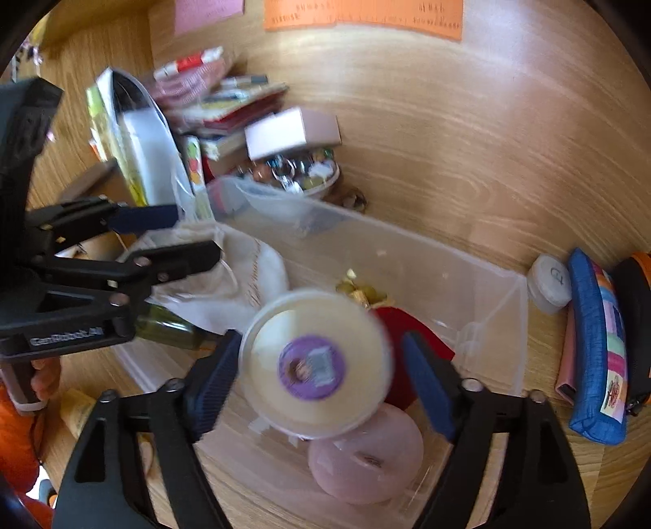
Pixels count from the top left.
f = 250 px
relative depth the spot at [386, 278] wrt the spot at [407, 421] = 82 mm
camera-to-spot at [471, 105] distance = 161 mm
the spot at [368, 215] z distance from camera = 290 mm
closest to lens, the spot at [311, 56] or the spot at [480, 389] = The spot at [480, 389]
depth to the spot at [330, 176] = 237 mm
